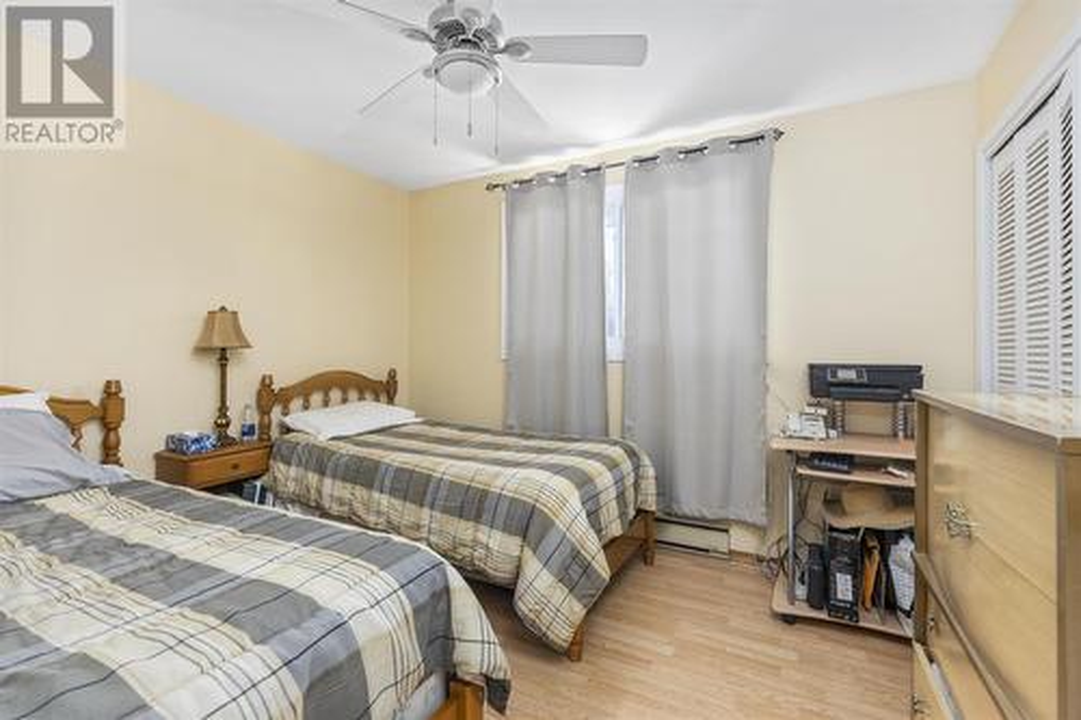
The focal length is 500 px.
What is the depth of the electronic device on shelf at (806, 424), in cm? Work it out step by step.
Endpoints: (784, 425), (827, 424)
Physical size ~ 21.2 cm
Apparent size = sqrt((827 - 784)**2 + (425 - 424)**2) = 43 px
Depth = focal length * physical size / apparent size = 500 * 21.2 / 43 = 246.5 cm
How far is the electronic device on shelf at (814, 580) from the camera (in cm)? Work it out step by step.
Endpoints: (816, 543), (816, 609)
Physical size ~ 29.8 cm
Apparent size = 609 - 543 = 66 px
Depth = focal length * physical size / apparent size = 500 * 29.8 / 66 = 225.8 cm
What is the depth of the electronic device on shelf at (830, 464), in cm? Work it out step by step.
Endpoints: (805, 460), (855, 465)
Physical size ~ 23.0 cm
Apparent size = sqrt((855 - 805)**2 + (465 - 460)**2) = 50 px
Depth = focal length * physical size / apparent size = 500 * 23.0 / 50 = 230.0 cm
